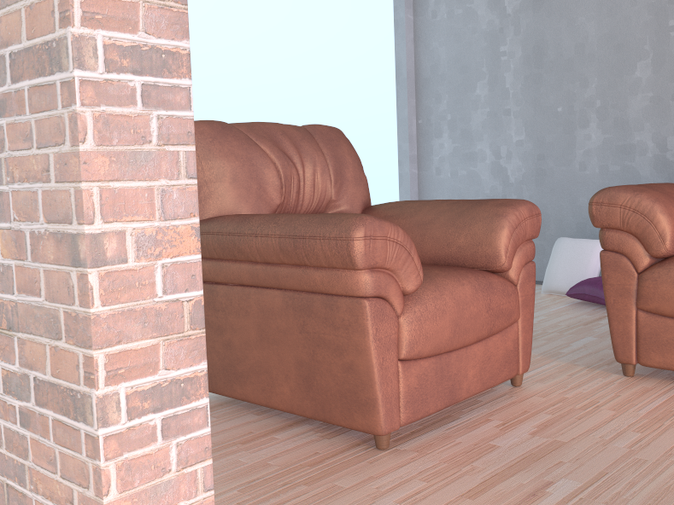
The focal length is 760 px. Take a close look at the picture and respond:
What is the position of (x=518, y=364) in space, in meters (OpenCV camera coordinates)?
(0.59, 0.37, 2.45)

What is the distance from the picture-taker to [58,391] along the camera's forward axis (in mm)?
1217

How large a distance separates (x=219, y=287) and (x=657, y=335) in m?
1.42

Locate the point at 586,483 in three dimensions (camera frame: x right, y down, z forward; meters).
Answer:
(0.57, 0.53, 1.73)

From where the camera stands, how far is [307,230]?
6.38 feet

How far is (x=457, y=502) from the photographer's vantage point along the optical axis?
1.66 meters

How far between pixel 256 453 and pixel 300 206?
3.04 feet

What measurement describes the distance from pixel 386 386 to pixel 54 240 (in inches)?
40.0

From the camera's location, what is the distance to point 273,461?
77.2 inches

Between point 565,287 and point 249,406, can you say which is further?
point 565,287

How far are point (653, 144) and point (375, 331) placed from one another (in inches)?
113

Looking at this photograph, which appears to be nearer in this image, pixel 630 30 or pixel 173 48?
pixel 173 48

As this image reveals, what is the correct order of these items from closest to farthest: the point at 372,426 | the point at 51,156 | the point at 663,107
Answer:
the point at 51,156, the point at 372,426, the point at 663,107

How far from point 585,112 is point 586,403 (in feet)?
8.27

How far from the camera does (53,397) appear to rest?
1.23 metres

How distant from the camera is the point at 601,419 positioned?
2153 mm

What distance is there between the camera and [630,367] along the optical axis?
2.55 m

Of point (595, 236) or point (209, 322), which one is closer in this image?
point (209, 322)

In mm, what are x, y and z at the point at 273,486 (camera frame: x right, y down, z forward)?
(-148, 552, 1801)

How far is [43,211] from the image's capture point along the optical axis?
119 centimetres

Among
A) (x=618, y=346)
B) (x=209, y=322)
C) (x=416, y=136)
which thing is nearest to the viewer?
(x=209, y=322)

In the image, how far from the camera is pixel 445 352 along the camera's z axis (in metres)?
2.14

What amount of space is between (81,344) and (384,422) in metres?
1.00
